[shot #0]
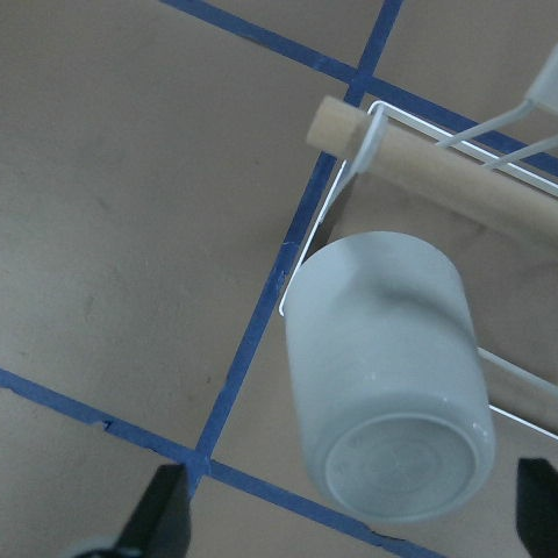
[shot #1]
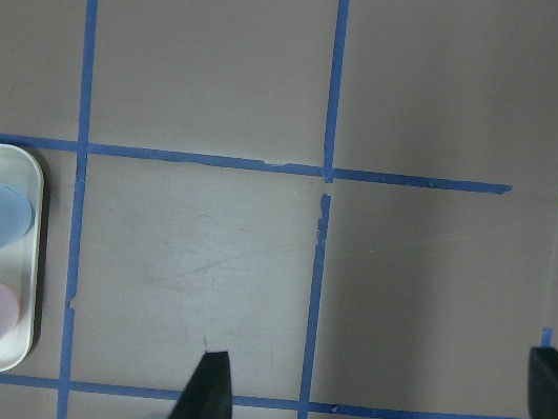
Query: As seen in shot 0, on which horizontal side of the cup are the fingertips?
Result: left
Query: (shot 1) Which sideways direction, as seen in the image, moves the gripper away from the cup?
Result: right
